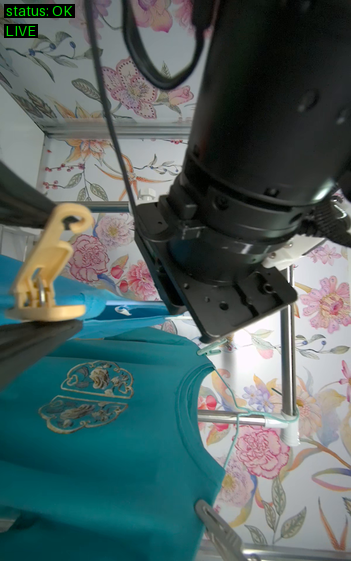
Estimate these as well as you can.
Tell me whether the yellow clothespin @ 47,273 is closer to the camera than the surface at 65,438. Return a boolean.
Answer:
true
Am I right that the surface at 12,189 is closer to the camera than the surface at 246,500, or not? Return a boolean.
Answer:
true
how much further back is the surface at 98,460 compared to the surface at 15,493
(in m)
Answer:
0.044
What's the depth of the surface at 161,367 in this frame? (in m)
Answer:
0.432
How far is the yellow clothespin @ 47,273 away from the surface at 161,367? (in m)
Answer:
0.403
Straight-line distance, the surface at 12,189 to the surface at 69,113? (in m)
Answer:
0.820
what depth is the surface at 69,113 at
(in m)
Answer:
0.640
